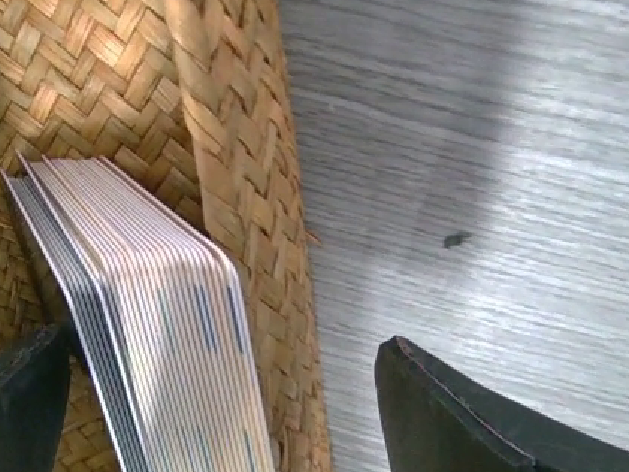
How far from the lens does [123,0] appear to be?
151mm

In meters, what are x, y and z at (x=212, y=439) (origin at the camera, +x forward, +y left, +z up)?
(0.130, 0.021, -0.042)

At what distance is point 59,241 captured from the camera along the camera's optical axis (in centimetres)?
13.5

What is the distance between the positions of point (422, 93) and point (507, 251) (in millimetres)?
46

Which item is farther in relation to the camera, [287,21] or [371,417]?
[371,417]

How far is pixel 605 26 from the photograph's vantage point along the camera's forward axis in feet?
0.471

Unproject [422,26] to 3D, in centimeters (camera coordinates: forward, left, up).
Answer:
(14.7, -2.3, 4.6)

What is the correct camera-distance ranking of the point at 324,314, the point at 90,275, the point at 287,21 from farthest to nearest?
1. the point at 324,314
2. the point at 287,21
3. the point at 90,275

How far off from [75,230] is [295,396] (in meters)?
0.061

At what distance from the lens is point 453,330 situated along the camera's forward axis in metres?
0.179

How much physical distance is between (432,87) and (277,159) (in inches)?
1.62

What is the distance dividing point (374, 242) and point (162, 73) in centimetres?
6.8

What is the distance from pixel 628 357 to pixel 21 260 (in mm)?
165

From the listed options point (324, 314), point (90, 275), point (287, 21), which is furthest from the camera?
point (324, 314)

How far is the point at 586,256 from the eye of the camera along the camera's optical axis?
166 mm

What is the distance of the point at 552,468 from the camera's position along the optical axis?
0.071 meters

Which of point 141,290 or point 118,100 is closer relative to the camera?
point 141,290

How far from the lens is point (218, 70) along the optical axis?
11.1 cm

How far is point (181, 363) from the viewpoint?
12.5cm

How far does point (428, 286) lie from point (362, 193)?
3.1 cm

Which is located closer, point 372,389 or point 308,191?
point 308,191

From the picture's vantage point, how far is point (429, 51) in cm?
14.9

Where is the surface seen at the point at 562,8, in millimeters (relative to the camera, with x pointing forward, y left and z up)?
(143, -51, 47)
